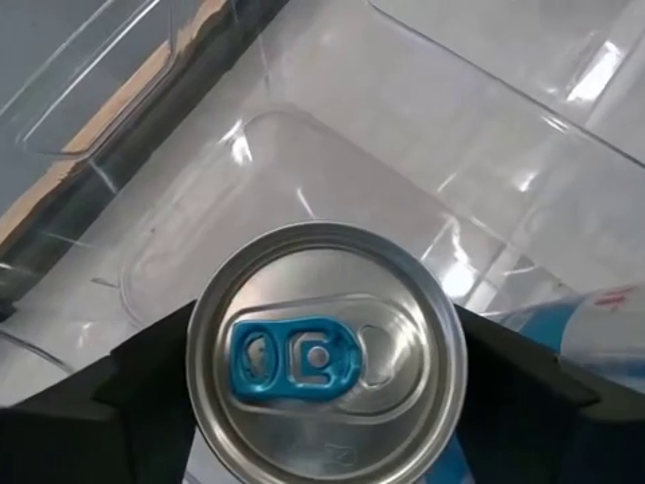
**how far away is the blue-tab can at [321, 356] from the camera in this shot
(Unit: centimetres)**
7.4

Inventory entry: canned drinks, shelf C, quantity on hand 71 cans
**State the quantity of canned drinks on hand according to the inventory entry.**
71 cans

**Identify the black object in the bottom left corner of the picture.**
It is one of the gripper's fingers.

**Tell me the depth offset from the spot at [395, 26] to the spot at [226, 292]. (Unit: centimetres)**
-18.7

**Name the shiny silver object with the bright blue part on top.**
A drink can

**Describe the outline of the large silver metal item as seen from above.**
Its outline is round.

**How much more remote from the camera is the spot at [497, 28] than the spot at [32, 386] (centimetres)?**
5.9

